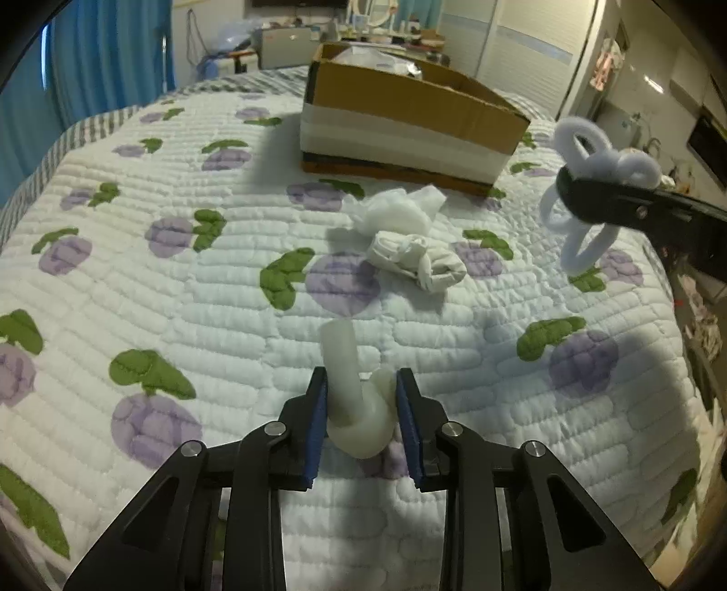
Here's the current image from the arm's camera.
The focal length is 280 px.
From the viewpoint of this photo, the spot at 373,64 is 184 mm away.
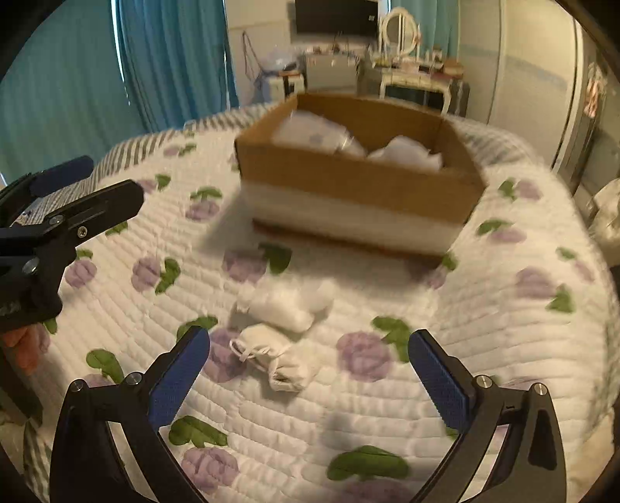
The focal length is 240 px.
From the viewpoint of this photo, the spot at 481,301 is 160 mm away.
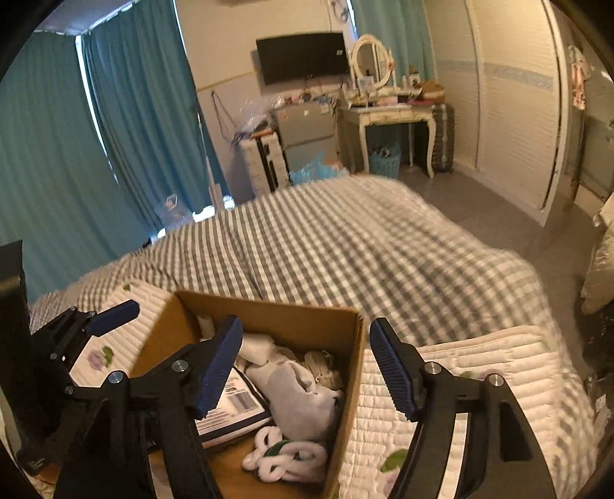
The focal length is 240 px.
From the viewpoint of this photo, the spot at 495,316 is 183 mm away.
